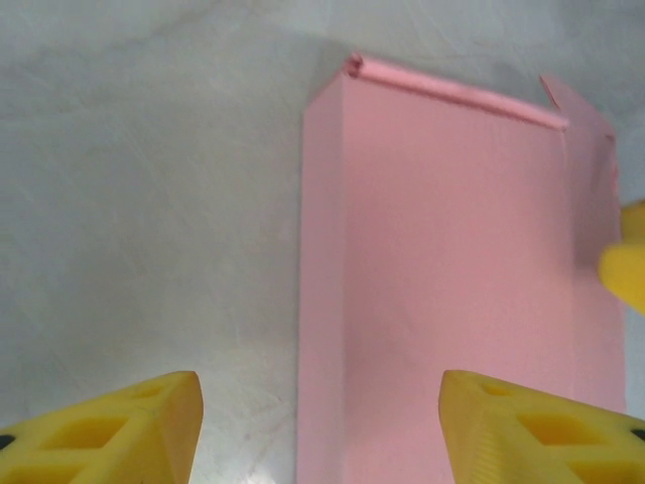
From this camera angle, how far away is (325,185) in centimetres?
12.9

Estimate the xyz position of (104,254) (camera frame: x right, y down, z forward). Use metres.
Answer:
(-0.067, 0.004, 0.124)

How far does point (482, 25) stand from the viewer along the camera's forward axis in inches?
7.94

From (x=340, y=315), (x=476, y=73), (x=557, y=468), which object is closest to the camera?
(x=557, y=468)

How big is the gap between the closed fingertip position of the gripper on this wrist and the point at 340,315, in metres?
0.026

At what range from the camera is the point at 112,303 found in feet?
0.408

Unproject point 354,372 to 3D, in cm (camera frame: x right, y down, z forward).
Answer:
(1.1, 3.6, 11.2)

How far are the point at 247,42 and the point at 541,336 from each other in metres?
0.154

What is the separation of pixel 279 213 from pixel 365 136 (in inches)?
1.84

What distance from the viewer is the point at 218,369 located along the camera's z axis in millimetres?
137

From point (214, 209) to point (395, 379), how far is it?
8.2cm

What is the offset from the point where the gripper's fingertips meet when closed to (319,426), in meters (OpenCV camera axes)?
(0.000, 0.023, 0.033)

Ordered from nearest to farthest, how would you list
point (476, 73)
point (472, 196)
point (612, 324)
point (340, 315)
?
point (340, 315)
point (472, 196)
point (612, 324)
point (476, 73)

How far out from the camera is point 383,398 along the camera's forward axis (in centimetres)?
11.5

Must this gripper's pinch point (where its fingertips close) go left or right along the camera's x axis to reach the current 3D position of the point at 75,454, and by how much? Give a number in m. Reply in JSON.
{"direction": "left", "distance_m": 0.037}

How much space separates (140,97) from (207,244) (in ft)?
0.177

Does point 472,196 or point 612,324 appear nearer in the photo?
point 472,196

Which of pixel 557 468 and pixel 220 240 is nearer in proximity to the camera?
pixel 557 468

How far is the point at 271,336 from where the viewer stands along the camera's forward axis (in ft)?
0.476

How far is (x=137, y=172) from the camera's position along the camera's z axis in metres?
0.130

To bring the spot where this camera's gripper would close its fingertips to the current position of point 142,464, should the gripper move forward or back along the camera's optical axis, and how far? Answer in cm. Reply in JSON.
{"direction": "back", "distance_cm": 2.8}

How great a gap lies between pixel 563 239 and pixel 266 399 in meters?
0.129

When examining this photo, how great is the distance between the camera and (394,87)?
0.411 feet

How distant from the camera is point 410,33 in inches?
7.14

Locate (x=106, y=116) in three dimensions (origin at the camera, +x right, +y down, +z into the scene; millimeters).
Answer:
(-68, -41, 127)

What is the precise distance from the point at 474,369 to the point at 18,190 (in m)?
0.154

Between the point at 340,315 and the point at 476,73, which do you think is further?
the point at 476,73
